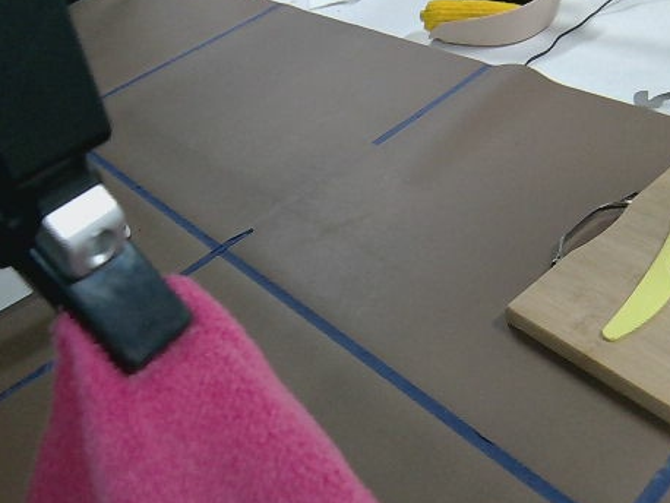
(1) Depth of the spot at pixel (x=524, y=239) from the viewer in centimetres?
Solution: Roughly 57.6 centimeters.
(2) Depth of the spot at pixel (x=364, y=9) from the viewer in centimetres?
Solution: Roughly 119.7 centimeters.
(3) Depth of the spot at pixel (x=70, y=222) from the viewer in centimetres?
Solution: Roughly 17.0 centimeters.
